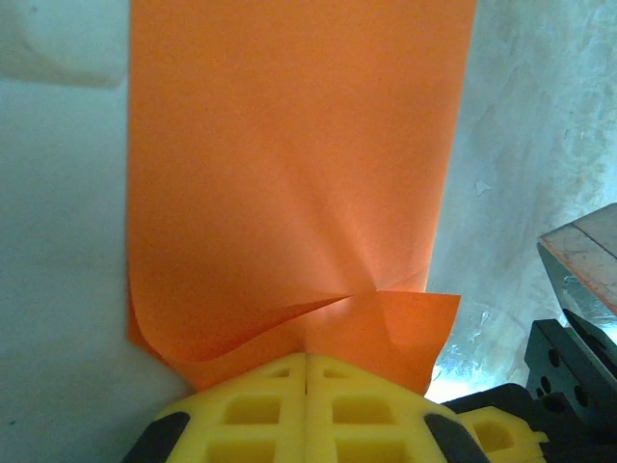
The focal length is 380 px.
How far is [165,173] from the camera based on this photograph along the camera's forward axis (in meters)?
0.061

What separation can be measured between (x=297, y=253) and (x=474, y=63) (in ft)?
0.304

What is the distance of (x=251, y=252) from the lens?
0.077 metres

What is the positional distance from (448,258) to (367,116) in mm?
74

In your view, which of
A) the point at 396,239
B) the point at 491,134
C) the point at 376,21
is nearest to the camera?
the point at 376,21

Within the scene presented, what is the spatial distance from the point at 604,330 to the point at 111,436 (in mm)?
126

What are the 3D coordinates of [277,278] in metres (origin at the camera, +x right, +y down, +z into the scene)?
(-0.005, 0.009, 0.083)

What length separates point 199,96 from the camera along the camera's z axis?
6.2 cm

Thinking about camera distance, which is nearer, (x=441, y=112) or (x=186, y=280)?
(x=186, y=280)

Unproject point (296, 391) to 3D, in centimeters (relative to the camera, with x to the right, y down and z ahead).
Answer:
(-0.1, 3.0, 7.2)

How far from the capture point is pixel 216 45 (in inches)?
2.45

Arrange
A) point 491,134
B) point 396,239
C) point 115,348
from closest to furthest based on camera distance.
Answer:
point 115,348
point 396,239
point 491,134

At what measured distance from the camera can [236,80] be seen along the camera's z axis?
0.066 metres

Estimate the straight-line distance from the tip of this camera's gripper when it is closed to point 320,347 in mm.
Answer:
8

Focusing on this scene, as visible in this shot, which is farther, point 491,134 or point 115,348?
point 491,134

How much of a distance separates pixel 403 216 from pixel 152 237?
75mm

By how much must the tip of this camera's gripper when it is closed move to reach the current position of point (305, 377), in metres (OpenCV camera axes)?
(0.000, -0.005, -0.016)

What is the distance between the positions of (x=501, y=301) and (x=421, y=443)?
17.0 centimetres

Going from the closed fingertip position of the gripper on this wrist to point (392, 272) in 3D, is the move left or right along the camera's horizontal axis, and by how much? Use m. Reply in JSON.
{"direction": "right", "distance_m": 0.027}

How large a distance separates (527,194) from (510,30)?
3.43 inches

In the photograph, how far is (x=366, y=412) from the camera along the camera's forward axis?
0.240 feet

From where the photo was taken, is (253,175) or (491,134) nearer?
(253,175)

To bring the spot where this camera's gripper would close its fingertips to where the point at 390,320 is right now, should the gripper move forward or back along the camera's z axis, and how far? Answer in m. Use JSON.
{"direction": "forward", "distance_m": 0.025}

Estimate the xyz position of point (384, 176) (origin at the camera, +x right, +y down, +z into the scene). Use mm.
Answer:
(22, -16, 102)

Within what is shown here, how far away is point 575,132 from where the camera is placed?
0.233 m

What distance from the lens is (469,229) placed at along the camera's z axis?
0.492 ft

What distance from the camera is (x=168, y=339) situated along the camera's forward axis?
0.223 ft
